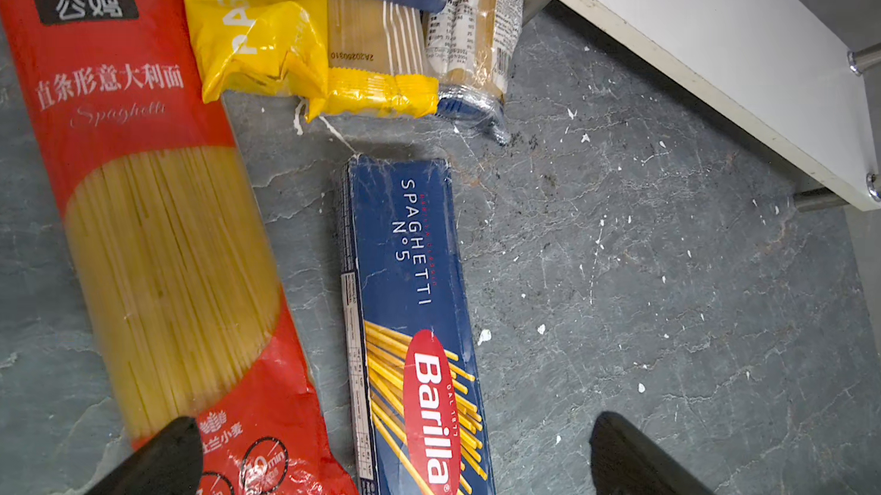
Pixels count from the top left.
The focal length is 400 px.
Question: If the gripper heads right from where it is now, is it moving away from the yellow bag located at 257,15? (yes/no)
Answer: Yes

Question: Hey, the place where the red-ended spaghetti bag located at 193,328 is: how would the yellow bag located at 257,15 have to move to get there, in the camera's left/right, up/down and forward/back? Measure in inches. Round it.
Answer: left 1, down 6, back 1

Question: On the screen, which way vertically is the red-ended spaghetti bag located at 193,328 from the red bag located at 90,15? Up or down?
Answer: down

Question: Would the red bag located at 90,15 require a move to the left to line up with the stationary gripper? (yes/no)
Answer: No

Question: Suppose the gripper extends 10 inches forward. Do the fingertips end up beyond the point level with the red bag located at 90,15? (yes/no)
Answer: Yes

